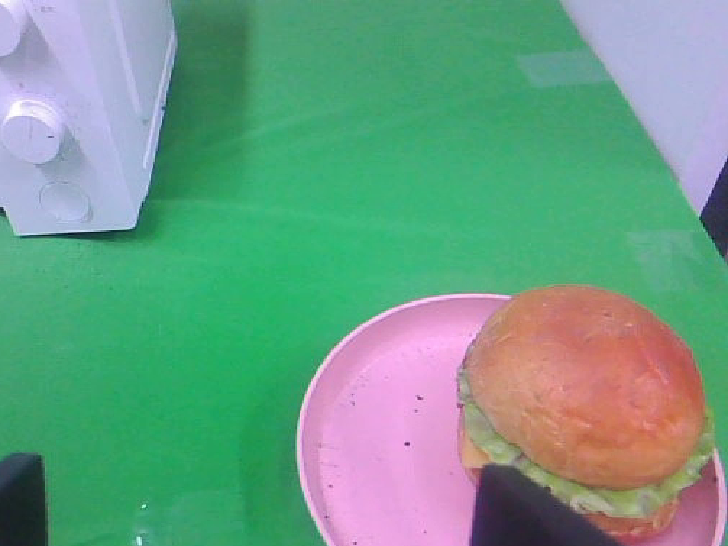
**How big is the sideways gap from the hand to the pink plate at column 381, row 451, and which way? Roughly is fine.**
Right: 7 cm

**The burger at column 583, row 383, relative to the gripper: left side or right side?**
Right

**How far should the end effector advance along its axis to be level with the burger at column 583, row 383? Roughly is fine.**
18 cm

**Along the approach direction, how far must the gripper still advance to reach the pink plate at column 381, row 451? Roughly is fine.**
25 cm

